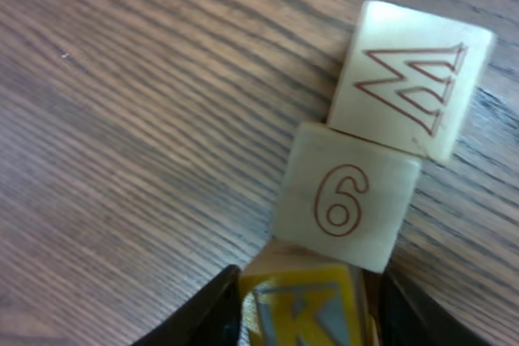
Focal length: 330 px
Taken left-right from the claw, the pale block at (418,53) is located 2.4 centimetres to the right.
